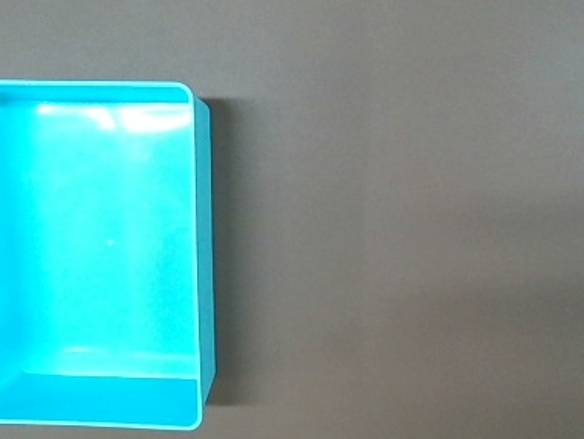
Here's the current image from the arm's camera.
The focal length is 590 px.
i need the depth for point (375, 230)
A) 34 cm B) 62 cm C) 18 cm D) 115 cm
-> B
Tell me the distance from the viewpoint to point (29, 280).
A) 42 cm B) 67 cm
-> B
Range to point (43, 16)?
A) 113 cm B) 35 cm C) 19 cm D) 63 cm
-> D
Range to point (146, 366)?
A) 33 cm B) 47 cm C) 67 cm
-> C
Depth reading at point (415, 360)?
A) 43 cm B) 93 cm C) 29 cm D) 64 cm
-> D
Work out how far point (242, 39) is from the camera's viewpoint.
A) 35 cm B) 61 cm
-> B
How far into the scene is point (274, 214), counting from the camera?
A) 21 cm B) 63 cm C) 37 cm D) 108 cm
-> B
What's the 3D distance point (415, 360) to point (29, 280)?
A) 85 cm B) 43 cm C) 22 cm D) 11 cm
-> B
